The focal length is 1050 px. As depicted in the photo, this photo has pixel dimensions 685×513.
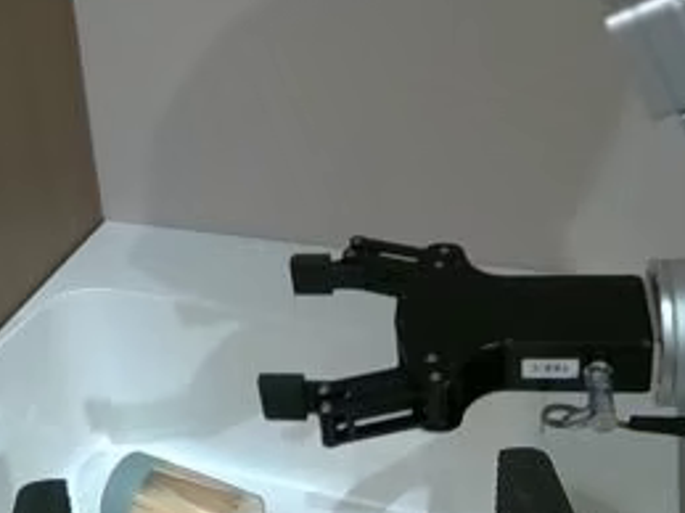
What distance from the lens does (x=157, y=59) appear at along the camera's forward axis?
85.1 cm

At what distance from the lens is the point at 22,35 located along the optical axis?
0.777 metres

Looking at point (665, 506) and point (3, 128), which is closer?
point (665, 506)

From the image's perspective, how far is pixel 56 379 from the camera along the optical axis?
64.1 cm

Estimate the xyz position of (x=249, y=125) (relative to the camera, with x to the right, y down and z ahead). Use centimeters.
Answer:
(-7.8, -11.0, 86.4)

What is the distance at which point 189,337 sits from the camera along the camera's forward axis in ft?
2.091

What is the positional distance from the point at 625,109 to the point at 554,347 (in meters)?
0.427

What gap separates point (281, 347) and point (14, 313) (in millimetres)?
309

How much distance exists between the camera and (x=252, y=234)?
0.923 metres

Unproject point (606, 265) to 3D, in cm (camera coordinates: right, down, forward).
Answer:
(20.9, 0.6, 86.0)

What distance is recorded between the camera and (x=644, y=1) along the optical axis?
0.330 meters

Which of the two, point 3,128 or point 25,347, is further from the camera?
point 3,128

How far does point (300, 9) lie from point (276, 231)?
20.8 centimetres

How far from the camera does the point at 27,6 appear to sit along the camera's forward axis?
779mm

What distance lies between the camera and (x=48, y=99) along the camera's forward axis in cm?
83.1

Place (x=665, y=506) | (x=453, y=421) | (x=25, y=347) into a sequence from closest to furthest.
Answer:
(x=453, y=421)
(x=25, y=347)
(x=665, y=506)

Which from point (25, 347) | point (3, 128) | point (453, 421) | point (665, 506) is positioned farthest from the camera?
point (3, 128)

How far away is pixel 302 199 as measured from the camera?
0.892 m

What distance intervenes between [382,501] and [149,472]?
14.3 centimetres

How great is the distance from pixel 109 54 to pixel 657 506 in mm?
537

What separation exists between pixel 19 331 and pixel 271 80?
1.065 ft

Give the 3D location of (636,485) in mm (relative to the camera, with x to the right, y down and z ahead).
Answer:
(182, 142, 690)
